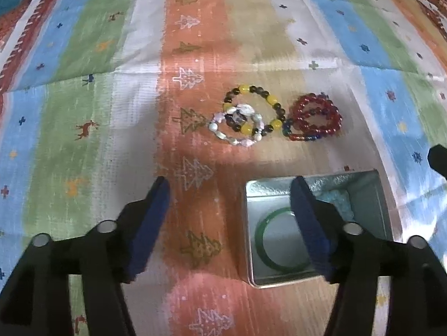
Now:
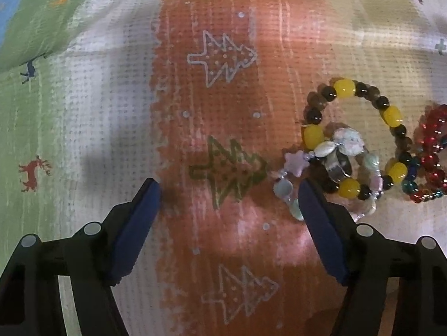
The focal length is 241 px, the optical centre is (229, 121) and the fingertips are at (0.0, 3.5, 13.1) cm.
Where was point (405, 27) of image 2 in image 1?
[285, 59]
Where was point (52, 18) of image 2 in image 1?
[98, 57]
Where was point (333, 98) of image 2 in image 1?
[238, 93]
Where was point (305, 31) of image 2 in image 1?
[226, 66]
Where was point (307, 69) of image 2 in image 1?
[227, 83]
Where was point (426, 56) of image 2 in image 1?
[301, 71]
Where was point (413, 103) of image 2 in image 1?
[289, 94]
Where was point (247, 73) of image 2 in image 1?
[198, 84]
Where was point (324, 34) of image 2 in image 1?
[236, 67]
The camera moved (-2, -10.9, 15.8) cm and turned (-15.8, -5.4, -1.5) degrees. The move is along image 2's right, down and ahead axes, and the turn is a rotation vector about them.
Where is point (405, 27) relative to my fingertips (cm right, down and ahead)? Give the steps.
Match in image 1: (285, 59)
Lens distortion: too large to triangulate
Estimated depth ≈ 14.8 cm
Right of the camera ≈ 14.5 cm
Down from the camera ≈ -7.8 cm
Offset = (right, down, depth) - fingertips = (14.5, -7.8, 14.8) - (0.0, 3.5, 13.1) = (14.5, -11.3, 1.7) cm
Would closing now pinch that exact spot? no
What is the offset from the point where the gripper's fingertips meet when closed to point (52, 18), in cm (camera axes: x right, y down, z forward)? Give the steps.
Match in image 1: (98, 57)
Lens distortion: too large to triangulate
Estimated depth ≈ 15.3 cm
Right of the camera ≈ -15.3 cm
Down from the camera ≈ -9.0 cm
Offset = (right, down, depth) - fingertips = (-15.3, -9.0, 15.3) - (0.0, 3.5, 13.1) = (-15.3, -12.5, 2.2) cm
Would closing now pinch that exact spot? no
